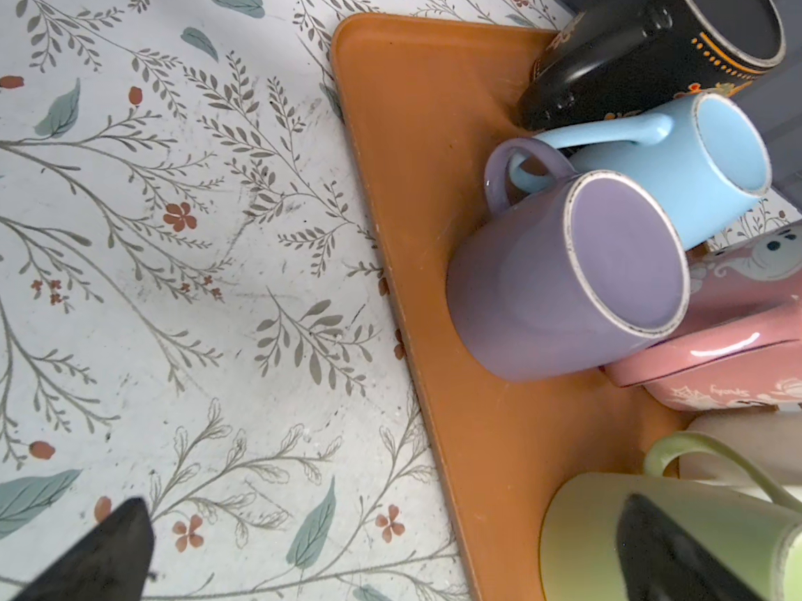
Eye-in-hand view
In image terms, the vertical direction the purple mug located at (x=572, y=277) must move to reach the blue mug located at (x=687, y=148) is up.
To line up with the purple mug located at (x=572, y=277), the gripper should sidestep right.
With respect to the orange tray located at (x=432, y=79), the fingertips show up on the left side of the frame.
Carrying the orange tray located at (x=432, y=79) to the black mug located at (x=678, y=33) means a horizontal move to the right in the frame.
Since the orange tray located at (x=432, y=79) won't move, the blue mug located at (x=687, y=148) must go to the left in the image to meet it.
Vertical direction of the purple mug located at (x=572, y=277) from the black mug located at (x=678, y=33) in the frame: down
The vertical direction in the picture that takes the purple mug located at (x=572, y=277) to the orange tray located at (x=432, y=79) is up.
